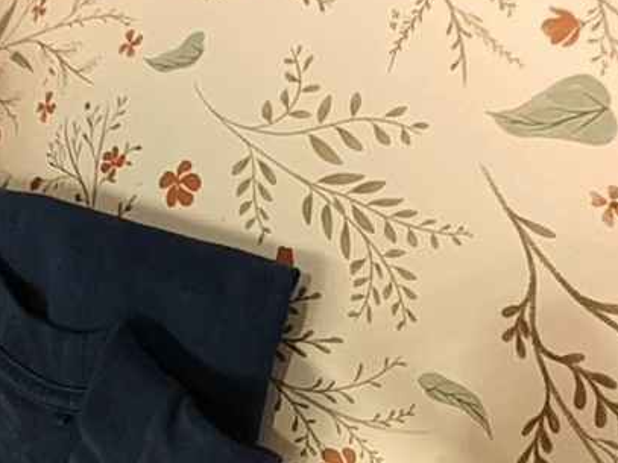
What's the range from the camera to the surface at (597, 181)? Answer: 4.6 inches
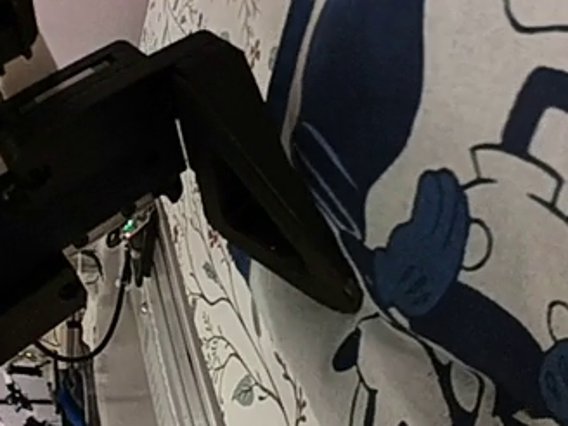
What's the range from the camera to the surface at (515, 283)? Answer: 3.8 inches
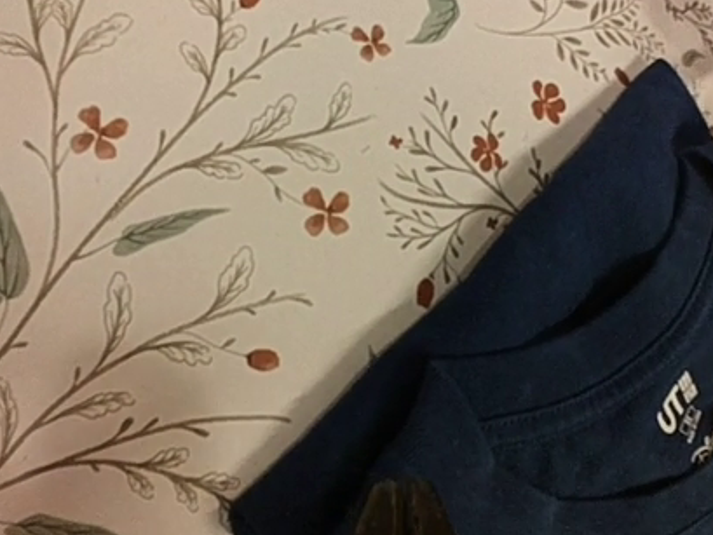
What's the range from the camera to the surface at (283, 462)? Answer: 5.5 inches
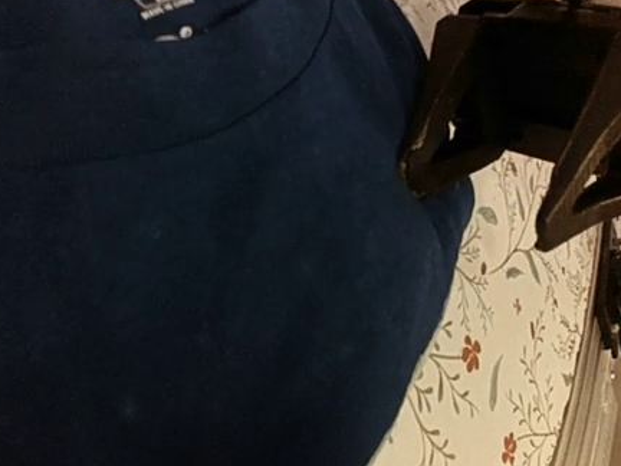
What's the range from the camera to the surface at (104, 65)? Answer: 3.4 inches
